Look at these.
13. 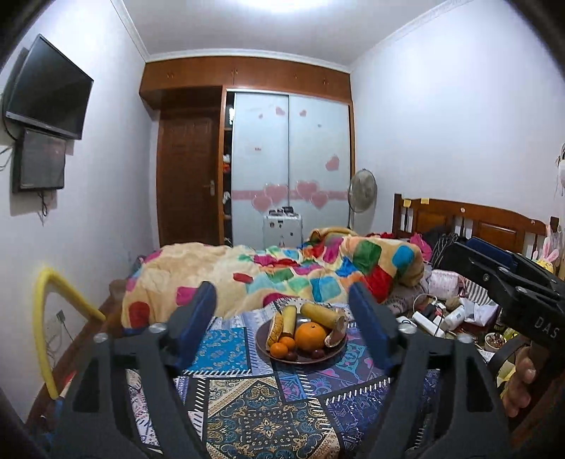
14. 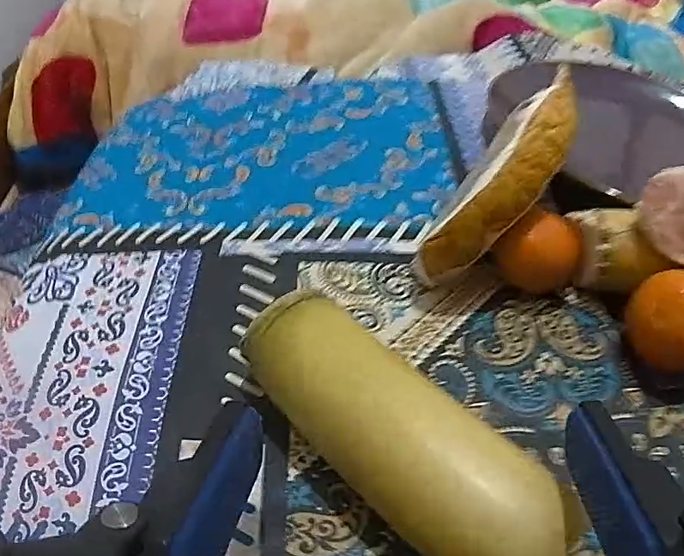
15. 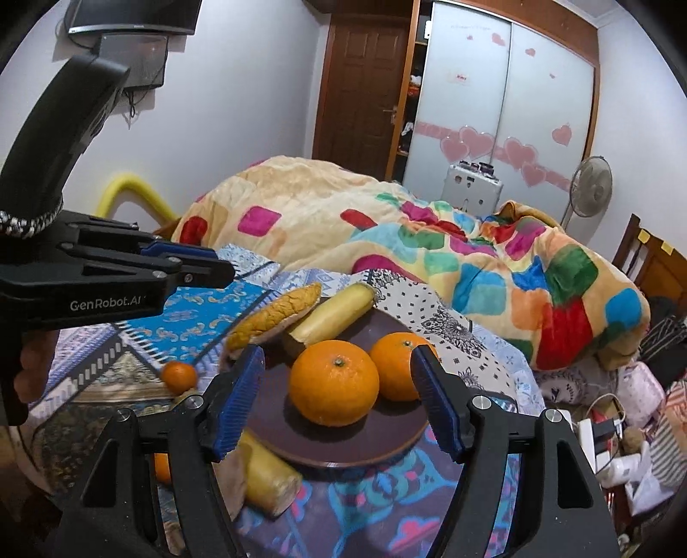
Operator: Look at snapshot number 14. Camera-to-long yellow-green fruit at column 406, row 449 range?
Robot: 0.12 m
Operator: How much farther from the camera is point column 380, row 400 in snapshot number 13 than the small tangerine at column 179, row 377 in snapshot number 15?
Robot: 0.06 m
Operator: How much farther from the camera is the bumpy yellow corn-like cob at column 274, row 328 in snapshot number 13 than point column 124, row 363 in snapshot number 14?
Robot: 0.22 m
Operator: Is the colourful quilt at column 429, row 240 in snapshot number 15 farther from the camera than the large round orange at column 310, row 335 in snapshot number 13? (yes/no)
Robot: yes
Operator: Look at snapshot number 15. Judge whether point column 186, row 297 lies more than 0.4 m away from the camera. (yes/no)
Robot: no
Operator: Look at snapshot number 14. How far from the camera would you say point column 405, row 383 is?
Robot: 0.13 m
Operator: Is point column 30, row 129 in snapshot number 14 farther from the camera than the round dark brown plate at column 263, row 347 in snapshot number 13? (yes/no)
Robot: yes
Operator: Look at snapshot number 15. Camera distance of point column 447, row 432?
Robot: 0.07 m
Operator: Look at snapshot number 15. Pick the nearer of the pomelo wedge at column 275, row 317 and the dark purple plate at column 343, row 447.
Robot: the dark purple plate
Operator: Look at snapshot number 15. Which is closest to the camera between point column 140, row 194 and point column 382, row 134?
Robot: point column 140, row 194
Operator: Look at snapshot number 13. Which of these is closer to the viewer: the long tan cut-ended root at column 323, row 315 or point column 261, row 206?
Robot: the long tan cut-ended root at column 323, row 315
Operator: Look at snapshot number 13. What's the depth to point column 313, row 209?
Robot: 2.38 m
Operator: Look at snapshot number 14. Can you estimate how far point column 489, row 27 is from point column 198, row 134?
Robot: 0.32 m
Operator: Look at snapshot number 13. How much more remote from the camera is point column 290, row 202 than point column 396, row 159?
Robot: 0.60 m
